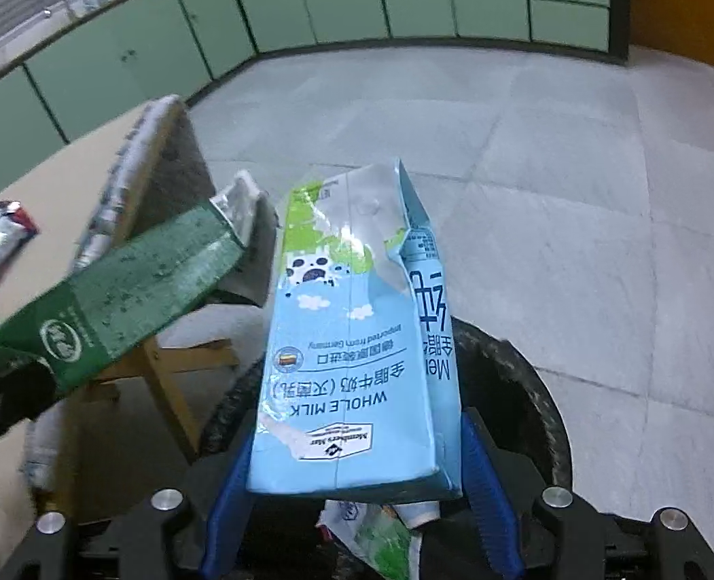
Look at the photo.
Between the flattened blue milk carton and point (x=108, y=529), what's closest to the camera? point (x=108, y=529)
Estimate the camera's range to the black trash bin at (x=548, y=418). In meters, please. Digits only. 0.323
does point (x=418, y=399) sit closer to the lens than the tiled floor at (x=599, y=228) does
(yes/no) Yes
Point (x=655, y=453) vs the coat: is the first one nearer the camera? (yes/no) Not in frame
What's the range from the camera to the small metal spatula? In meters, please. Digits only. Not found
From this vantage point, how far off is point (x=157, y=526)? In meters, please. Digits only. 0.065
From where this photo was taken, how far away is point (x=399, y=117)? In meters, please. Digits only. 1.373
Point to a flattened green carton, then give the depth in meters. (x=130, y=296), 0.133 m
